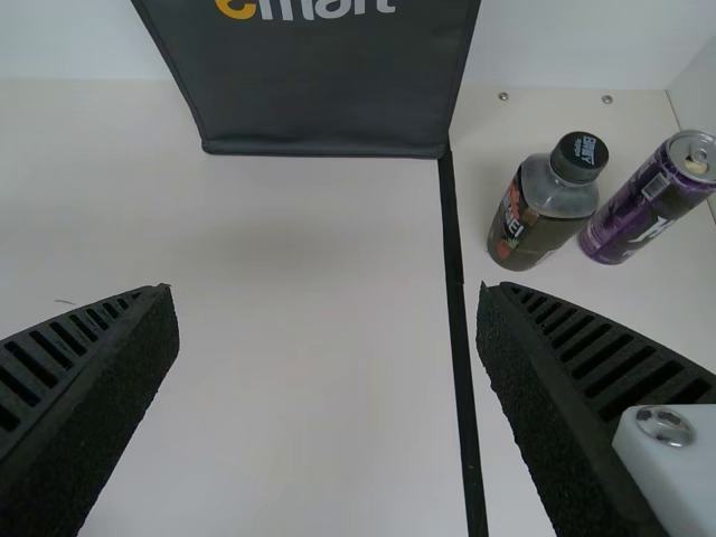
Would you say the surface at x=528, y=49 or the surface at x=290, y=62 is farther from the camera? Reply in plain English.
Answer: The farther one is the surface at x=528, y=49.
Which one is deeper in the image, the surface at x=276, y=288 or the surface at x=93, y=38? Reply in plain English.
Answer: The surface at x=93, y=38 is more distant.
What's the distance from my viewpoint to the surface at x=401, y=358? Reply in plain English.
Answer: That's 44.0 centimeters.
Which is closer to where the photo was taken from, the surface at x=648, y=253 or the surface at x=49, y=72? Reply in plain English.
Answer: Pretty sure it's the surface at x=648, y=253.
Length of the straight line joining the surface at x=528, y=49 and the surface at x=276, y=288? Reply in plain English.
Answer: I get 43.6 centimeters.
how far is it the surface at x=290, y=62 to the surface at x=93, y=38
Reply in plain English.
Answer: Close to 29.7 centimeters.
